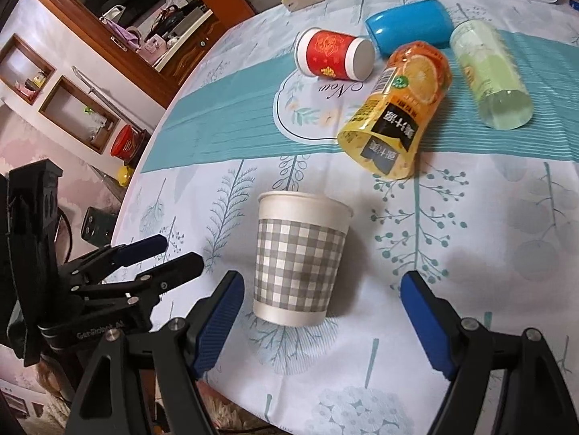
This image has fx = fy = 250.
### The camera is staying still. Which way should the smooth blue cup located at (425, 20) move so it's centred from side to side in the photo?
left

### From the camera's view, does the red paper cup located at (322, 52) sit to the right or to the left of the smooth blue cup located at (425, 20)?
left

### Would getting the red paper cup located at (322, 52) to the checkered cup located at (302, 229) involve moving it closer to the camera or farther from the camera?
closer

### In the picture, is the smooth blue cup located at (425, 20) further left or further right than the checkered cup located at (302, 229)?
right

